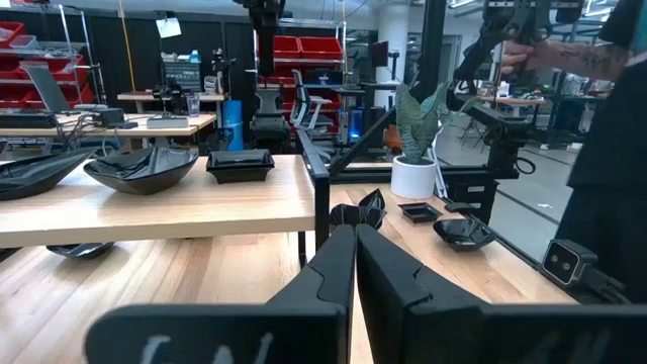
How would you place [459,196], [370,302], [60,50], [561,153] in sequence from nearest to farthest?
1. [370,302]
2. [459,196]
3. [60,50]
4. [561,153]

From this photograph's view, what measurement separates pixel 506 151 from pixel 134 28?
4.89 metres

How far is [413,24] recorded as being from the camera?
4.45 m

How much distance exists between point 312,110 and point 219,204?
3904mm

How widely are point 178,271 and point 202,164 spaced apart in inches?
6.47

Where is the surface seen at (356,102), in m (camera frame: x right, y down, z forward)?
(0.393, -1.081, 4.271)

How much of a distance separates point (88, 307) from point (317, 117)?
378.9 cm

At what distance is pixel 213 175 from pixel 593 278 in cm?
44.3

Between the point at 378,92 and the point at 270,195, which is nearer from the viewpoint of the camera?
the point at 270,195

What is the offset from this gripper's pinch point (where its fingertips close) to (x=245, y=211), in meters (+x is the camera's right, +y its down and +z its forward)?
(-0.072, 0.001, 0.140)

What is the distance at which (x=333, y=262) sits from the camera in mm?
76

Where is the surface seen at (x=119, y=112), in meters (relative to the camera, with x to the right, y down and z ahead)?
(-1.234, -0.435, 1.941)

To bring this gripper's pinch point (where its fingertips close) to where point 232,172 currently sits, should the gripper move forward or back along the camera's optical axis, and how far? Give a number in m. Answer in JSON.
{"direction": "forward", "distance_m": 0.190}

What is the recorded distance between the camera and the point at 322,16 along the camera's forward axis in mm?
4547

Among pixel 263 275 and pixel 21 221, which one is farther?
pixel 263 275

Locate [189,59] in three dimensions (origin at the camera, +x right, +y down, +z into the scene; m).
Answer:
(-1.863, -1.724, 4.439)

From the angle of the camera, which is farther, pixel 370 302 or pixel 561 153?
pixel 561 153

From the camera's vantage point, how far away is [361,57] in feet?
14.88

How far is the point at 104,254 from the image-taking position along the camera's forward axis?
0.47 metres

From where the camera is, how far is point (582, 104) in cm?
444.2

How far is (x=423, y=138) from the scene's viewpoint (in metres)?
0.68

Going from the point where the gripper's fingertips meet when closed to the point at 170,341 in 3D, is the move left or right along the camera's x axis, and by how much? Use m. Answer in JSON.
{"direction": "left", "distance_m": 0.027}

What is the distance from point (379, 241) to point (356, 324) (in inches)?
11.43

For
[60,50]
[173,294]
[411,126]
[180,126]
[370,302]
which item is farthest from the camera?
[60,50]

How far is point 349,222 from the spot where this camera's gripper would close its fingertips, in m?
0.42

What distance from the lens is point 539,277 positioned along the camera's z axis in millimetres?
436

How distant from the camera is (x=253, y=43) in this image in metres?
4.46
